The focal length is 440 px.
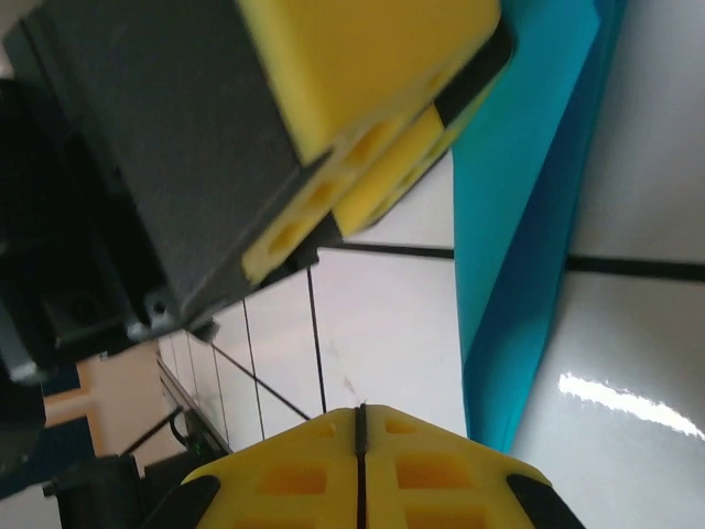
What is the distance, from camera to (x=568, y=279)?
0.10m

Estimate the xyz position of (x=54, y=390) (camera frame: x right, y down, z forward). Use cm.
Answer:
(-42.7, 17.4, 61.8)

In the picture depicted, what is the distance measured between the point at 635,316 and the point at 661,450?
2.9cm

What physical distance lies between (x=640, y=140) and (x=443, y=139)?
0.04m

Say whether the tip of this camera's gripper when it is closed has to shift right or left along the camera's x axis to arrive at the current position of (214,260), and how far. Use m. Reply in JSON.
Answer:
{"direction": "left", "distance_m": 0.023}

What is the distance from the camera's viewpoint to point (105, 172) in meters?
0.08

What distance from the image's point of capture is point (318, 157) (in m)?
0.06

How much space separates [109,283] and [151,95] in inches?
1.58

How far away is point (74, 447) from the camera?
64.3cm

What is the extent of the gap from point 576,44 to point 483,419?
0.10 metres

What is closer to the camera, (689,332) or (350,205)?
(689,332)

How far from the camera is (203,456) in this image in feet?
1.42

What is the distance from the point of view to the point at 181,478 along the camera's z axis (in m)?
0.41

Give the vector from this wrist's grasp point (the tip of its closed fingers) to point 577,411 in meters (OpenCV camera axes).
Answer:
(0.054, 0.001, 0.014)

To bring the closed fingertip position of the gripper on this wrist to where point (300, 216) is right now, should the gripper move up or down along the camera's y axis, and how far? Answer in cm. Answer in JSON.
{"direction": "up", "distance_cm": 4.4}

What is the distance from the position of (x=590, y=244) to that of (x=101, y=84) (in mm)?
100

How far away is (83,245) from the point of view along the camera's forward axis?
3.36 inches

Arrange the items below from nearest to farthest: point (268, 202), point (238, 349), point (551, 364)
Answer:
point (268, 202)
point (551, 364)
point (238, 349)

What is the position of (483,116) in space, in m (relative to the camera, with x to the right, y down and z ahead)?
(0.034, -0.039, 0.112)

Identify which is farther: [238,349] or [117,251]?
[238,349]

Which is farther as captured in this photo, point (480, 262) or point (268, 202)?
point (480, 262)

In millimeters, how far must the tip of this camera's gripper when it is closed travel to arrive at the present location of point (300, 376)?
154

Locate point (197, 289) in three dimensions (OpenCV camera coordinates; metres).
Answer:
(-0.025, 0.003, 0.070)

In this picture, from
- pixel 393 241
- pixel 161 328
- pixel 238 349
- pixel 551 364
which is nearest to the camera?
pixel 161 328

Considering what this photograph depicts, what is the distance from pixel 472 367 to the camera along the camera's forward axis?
0.13 metres

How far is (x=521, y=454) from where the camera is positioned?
4.86 inches
